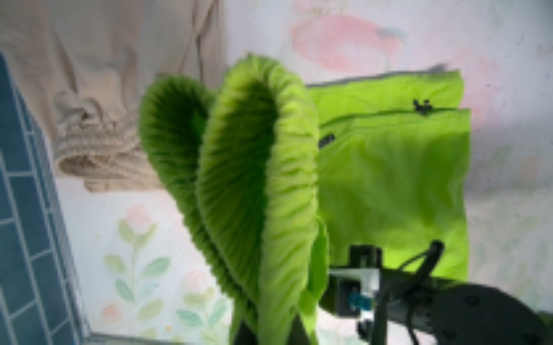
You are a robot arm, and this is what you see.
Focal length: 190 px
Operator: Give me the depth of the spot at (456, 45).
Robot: 31.5cm
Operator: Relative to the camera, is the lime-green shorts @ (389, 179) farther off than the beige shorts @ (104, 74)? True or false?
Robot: true
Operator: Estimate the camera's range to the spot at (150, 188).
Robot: 30.4cm
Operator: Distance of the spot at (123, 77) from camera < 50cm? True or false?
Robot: true
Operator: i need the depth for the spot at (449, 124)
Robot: 31.2cm
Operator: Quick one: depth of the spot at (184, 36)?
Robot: 24.4cm
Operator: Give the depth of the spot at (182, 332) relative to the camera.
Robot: 34.2cm
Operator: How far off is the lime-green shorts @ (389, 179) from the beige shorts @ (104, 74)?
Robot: 42.3cm
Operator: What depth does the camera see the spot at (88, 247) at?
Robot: 31.3cm
